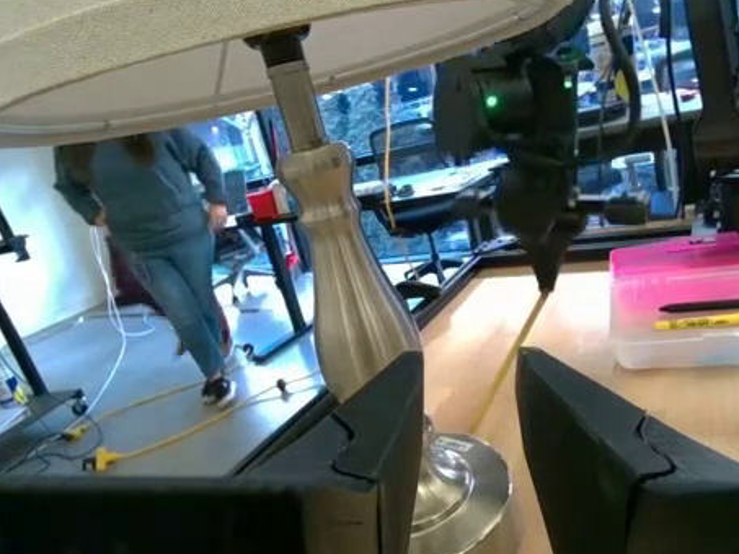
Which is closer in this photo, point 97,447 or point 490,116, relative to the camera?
point 490,116

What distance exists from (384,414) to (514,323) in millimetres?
549

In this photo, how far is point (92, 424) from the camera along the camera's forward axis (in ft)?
8.898

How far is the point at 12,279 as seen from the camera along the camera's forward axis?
14.206ft

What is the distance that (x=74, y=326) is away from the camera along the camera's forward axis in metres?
4.674

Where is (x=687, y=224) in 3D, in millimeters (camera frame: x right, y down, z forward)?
(443, -74, 694)

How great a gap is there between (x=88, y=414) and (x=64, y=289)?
2.232 m

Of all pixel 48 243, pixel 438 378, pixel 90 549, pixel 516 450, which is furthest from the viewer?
pixel 48 243

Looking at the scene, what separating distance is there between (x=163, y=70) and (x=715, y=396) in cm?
43.8

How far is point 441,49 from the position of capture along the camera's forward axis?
12.08 inches

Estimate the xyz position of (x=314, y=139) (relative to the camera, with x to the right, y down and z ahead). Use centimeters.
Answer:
(-2.7, -6.8, 26.6)

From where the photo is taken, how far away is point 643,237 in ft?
2.316

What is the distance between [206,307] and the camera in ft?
8.119

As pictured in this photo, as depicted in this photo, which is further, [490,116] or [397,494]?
[490,116]

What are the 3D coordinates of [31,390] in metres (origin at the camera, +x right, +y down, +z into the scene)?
(-1.834, 0.622, 3.040)

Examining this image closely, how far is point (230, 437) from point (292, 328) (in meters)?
1.050

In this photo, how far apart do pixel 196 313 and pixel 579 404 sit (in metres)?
2.498

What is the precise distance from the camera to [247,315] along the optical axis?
3.784 metres

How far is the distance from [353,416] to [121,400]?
318.7cm

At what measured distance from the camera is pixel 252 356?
3.043 m

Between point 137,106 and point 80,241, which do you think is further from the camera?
point 80,241

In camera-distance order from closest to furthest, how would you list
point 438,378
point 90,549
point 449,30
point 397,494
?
1. point 90,549
2. point 397,494
3. point 449,30
4. point 438,378

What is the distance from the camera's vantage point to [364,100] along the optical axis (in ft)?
11.718
